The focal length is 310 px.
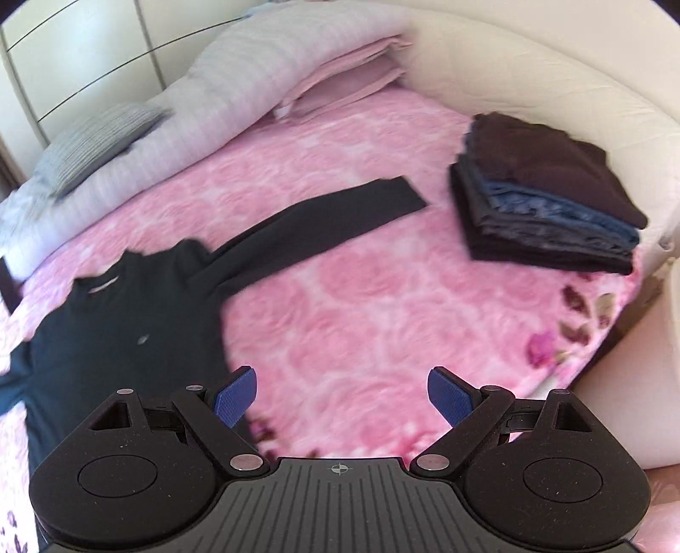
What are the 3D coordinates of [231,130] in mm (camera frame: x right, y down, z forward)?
(-235, -396, 650)

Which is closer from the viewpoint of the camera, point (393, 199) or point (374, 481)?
point (374, 481)

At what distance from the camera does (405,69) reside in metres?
0.735

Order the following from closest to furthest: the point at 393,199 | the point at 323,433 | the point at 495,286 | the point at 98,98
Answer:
1. the point at 323,433
2. the point at 495,286
3. the point at 393,199
4. the point at 98,98

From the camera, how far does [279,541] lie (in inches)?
1.47

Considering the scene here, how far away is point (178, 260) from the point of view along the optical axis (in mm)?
500

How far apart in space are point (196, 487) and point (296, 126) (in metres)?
0.823

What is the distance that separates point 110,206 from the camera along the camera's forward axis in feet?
1.980

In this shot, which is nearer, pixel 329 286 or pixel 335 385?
pixel 335 385

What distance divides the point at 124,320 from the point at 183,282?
0.420ft

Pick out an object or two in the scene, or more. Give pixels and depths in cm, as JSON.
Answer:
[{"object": "rolled duvet", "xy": [254, 76], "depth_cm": 59.3}, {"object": "dark long-sleeved sweater", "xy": [123, 323], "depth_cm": 44.6}, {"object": "pink floral bedspread", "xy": [374, 297], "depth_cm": 42.6}]

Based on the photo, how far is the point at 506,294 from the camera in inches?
15.69

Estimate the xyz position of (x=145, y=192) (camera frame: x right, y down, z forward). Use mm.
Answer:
(-458, -258, 651)

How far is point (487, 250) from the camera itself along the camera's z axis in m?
0.421

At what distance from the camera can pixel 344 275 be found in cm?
45.5

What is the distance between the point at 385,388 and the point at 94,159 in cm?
82.3

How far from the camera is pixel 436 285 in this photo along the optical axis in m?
0.424

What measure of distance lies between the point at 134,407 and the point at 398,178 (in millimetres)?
589
